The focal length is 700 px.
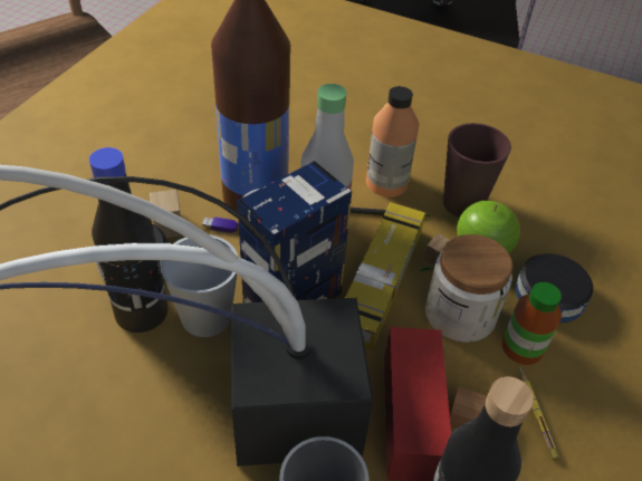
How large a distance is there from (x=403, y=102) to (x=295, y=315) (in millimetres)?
370

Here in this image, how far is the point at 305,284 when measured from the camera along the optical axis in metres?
0.769

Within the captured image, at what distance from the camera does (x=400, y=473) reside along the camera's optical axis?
67.8 cm

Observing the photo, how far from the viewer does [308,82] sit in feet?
3.726

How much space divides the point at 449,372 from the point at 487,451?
0.252 m

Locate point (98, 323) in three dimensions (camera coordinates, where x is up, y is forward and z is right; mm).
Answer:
(-93, 799, -251)

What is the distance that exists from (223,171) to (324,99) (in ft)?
0.709

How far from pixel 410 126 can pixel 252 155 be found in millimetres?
203

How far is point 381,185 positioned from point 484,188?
0.453 ft

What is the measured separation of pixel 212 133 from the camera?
3.399 ft

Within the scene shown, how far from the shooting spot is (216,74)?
0.784m

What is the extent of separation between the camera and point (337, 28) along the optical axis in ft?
4.106

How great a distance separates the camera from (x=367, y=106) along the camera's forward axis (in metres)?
1.098

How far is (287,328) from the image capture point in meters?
0.617

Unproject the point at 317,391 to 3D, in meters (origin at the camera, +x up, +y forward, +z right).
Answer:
(-0.133, 0.624, -0.003)

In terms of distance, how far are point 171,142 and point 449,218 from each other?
411 mm

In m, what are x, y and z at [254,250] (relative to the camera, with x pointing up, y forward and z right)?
(-0.010, 0.727, -0.069)

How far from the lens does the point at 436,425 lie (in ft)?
2.189
